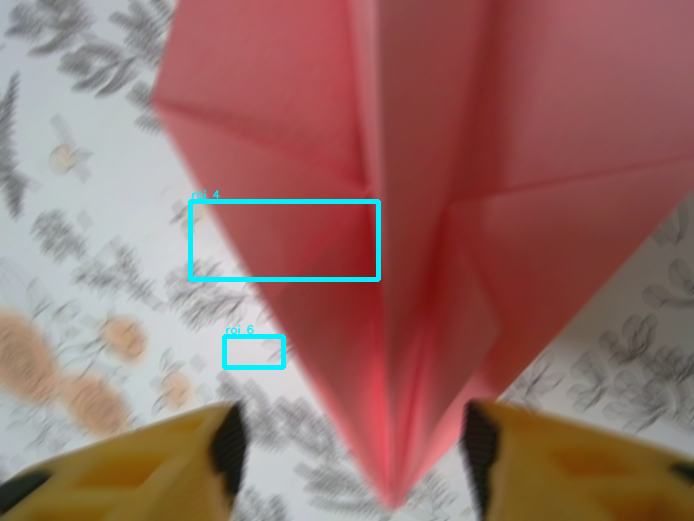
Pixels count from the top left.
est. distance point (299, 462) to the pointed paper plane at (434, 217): 10.4 cm
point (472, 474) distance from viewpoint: 9.0 cm
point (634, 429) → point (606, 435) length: 5.7 cm
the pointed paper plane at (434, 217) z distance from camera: 9.2 cm
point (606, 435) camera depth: 7.1 cm
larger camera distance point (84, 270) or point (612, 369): Point (84, 270)
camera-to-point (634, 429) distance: 11.4 cm
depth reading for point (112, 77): 13.1 cm
